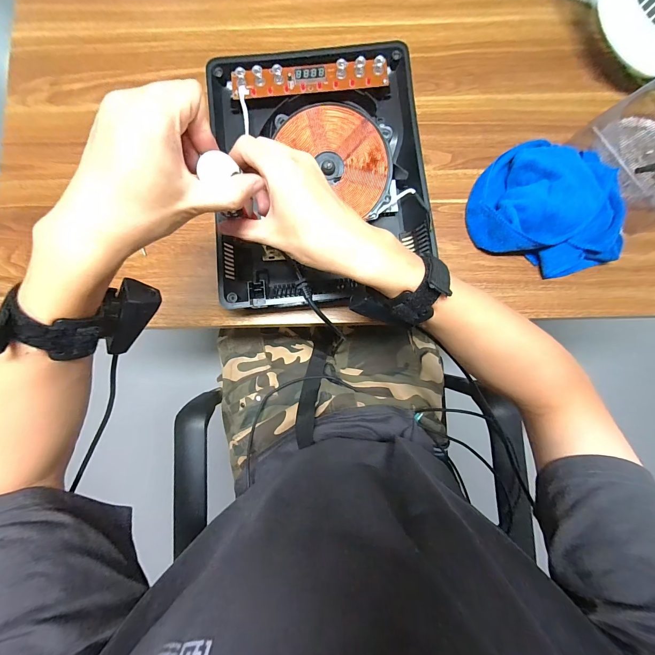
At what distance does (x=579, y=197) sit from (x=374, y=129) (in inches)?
10.85

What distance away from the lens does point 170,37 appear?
0.47m

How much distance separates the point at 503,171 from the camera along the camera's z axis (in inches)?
17.40

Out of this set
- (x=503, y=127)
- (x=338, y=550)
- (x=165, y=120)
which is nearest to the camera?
(x=165, y=120)

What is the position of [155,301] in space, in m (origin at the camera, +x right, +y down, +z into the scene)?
(-0.157, -0.023, 0.275)

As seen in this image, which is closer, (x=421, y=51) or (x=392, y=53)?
(x=392, y=53)

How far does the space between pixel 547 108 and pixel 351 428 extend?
0.59 m

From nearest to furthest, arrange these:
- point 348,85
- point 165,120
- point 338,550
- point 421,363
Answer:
point 165,120
point 338,550
point 348,85
point 421,363

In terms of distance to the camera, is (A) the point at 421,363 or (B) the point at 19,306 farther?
(A) the point at 421,363

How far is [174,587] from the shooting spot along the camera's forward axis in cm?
25.9

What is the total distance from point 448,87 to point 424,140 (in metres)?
0.10

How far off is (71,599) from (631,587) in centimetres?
38.2

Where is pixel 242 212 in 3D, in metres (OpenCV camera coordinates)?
(-0.074, -0.099, 0.264)

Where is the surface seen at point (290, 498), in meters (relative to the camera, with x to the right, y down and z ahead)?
(-0.039, 0.181, 0.318)

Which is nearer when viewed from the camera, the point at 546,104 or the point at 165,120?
the point at 165,120

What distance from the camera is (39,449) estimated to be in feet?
0.79

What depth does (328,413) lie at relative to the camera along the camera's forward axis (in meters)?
0.54

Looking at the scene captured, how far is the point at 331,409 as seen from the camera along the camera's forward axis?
0.54m

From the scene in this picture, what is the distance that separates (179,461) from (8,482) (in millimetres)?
274

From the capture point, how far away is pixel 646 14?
1.362 feet

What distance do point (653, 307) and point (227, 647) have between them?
628 millimetres

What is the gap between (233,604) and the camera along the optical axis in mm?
215

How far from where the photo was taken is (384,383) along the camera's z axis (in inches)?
22.68
